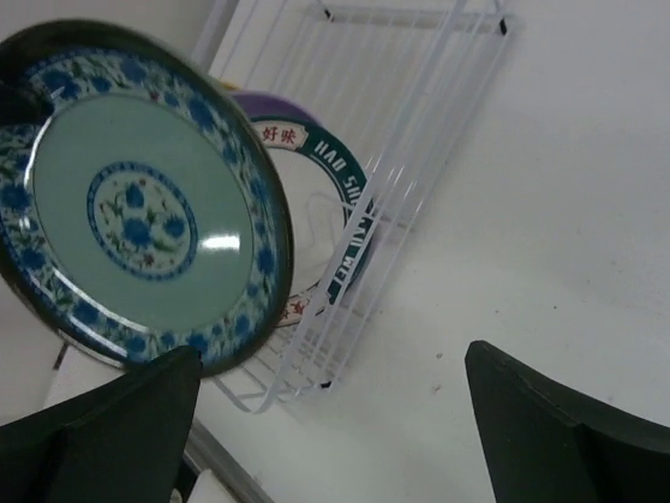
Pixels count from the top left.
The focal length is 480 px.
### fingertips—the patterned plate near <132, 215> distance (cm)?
approximately 11.9 cm

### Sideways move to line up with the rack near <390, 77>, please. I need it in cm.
5.0 cm to the right

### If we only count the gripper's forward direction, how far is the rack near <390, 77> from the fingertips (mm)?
approximately 398 mm

